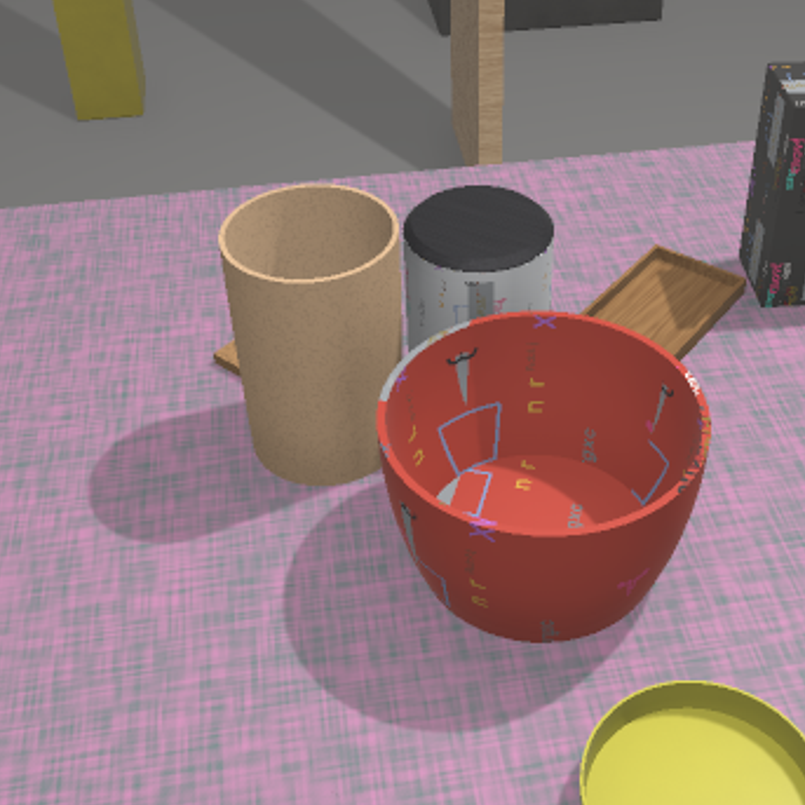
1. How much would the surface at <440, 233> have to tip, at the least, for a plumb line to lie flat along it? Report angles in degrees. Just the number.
90
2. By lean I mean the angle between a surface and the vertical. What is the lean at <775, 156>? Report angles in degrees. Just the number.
1
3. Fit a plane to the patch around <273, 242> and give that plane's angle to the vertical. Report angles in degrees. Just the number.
1
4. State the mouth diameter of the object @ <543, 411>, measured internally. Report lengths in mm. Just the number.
136
